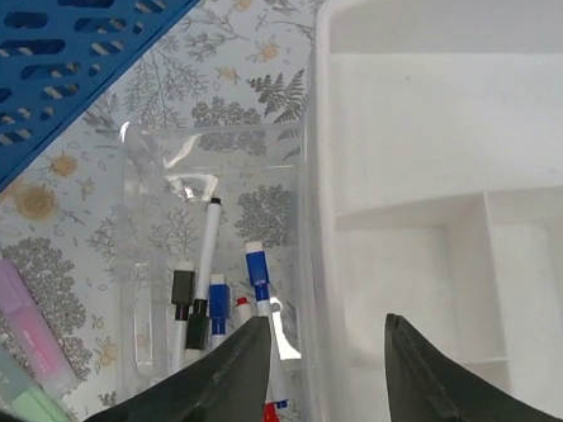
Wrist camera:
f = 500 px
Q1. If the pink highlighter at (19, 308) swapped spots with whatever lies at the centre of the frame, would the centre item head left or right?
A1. left

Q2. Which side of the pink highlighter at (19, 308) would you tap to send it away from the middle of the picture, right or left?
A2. right

